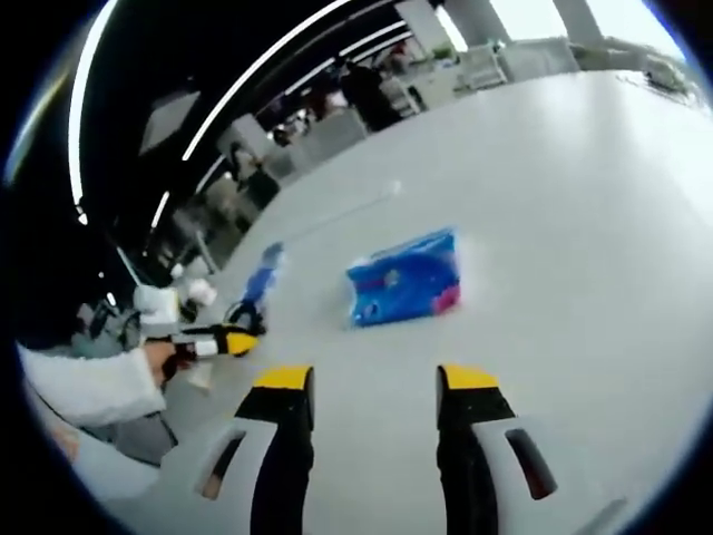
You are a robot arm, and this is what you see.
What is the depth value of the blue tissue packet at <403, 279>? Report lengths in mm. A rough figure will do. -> 256 mm
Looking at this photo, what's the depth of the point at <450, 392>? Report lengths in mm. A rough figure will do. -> 76 mm
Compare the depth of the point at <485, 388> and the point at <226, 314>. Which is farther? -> the point at <226, 314>
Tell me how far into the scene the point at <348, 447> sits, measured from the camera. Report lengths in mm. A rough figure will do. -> 164 mm
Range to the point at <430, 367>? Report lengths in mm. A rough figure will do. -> 186 mm
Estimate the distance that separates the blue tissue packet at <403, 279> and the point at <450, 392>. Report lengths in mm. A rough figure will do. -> 183 mm
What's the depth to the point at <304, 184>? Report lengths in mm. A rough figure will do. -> 918 mm
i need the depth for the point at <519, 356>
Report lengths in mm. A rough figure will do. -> 148 mm
